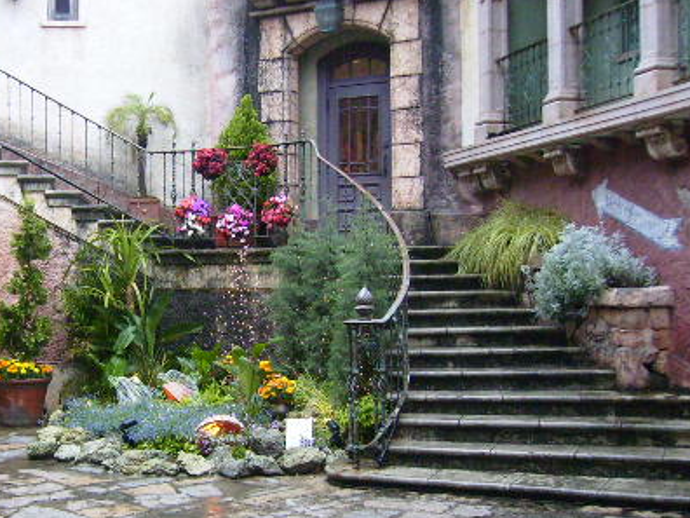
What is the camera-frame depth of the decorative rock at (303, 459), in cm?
807.0
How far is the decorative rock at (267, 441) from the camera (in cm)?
842.2
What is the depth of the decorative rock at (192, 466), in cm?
810.9
